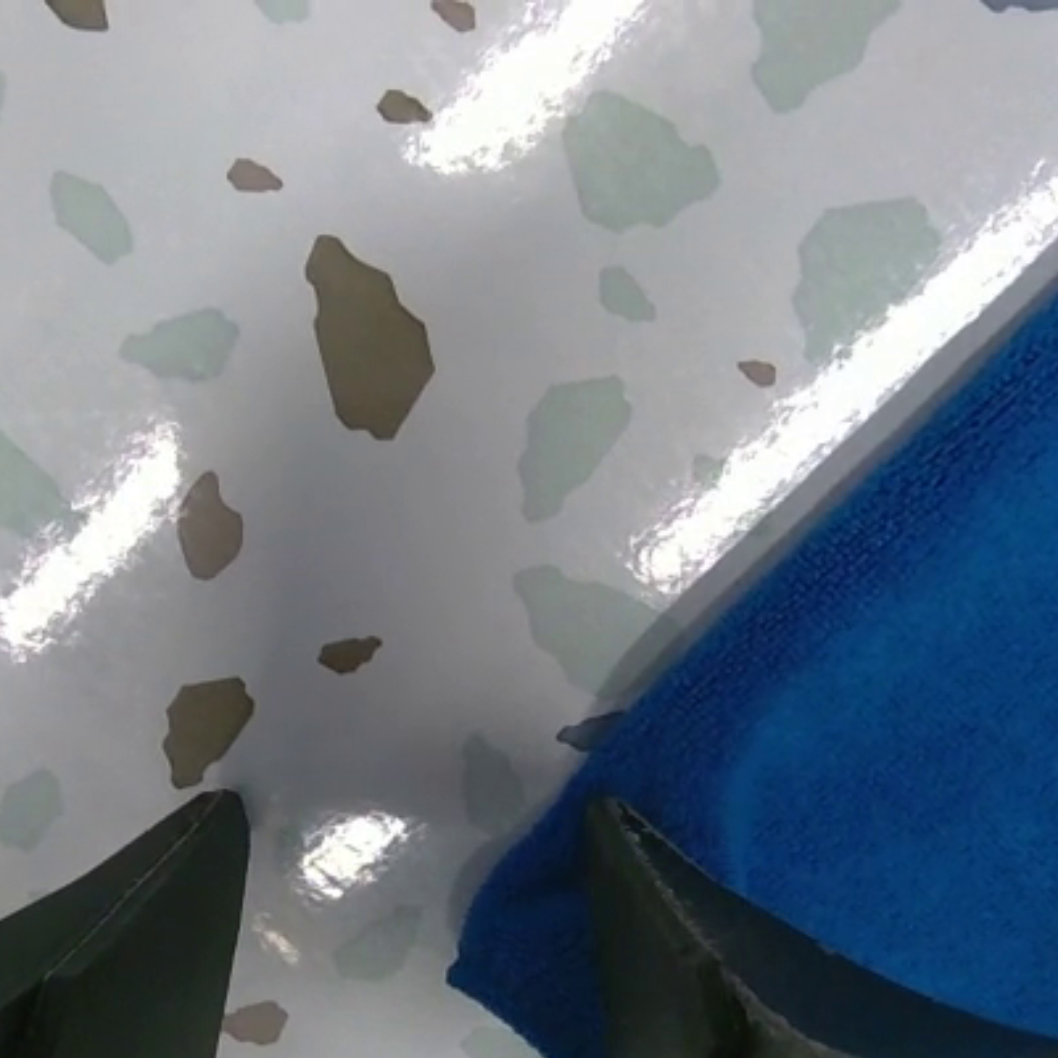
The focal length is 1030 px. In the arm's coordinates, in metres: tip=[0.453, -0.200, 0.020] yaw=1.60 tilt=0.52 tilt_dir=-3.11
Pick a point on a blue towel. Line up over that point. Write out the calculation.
Blue towel: pixel (982, 740)
Where the gripper would land: (412, 797)
Gap right in the image ≈ 0.082 m
Gap up in the image ≈ 0.011 m
Image right, in the arm's axes = (cos(yaw), sin(yaw)) = (cos(1.60), sin(1.60)) = (-0.029, 1.000)
Image up, in the arm's axes = (-sin(yaw), cos(yaw)) = (-1.000, -0.029)
Move = gap right * image right + gap up * image up = 0.082 * (-0.029, 1.000) + 0.011 * (-1.000, -0.029) = (-0.013, 0.082) m
Goal = tip + move = (0.453, -0.200) + (-0.013, 0.082) = (0.440, -0.118) m
Length of the move = sqrt((-0.013)^2 + 0.082^2) = 0.083 m
Lined up before moving (within 0.02 m)? 0.083 >= 0.02, so no
